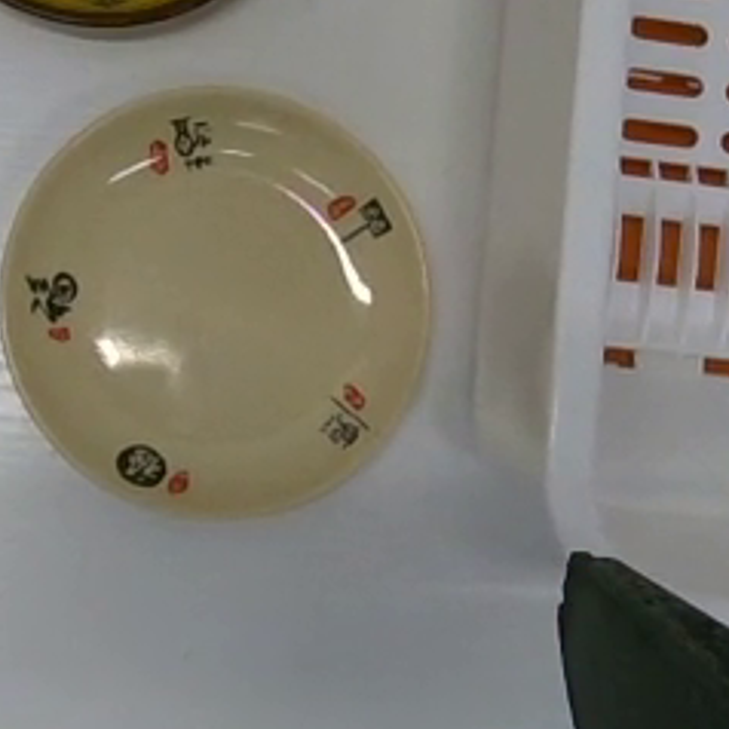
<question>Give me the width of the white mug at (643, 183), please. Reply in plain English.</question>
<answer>No white mug in view, so I can't say.</answer>
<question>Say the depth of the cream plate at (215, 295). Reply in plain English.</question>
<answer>Estimated at 433 mm.</answer>
